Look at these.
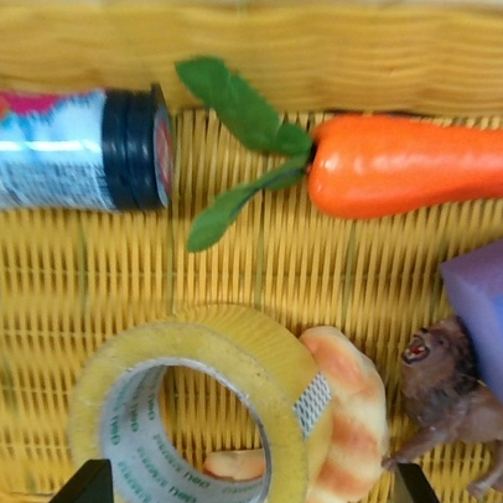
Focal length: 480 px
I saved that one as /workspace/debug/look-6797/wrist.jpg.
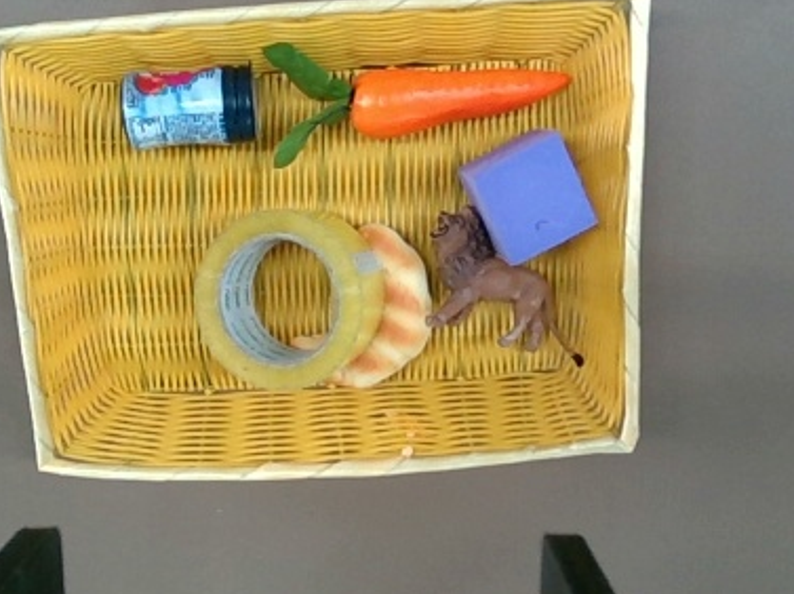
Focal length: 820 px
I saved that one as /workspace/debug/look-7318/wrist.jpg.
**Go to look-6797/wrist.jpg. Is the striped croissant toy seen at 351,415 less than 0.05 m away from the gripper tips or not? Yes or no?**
no

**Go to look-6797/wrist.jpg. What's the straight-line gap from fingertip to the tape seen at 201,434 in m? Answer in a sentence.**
The gap between the jaw tips and the tape seen at 201,434 is about 0.116 m.

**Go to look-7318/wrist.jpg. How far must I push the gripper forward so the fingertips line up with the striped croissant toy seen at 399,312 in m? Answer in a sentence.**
Measured along the approach axis, the fingertips are short of the striped croissant toy seen at 399,312 by 0.365 m.

